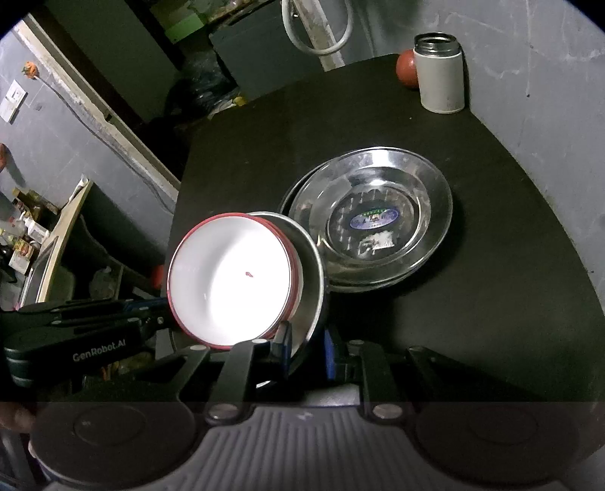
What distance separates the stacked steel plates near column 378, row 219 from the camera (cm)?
About 26.4 centimetres

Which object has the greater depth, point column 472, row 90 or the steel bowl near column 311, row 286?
Point column 472, row 90

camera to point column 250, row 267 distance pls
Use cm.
About 18.2 centimetres

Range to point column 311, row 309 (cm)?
About 15.2 centimetres

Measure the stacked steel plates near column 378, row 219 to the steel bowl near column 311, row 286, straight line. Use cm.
About 13.9 centimetres

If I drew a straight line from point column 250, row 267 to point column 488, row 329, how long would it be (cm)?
About 19.2 centimetres

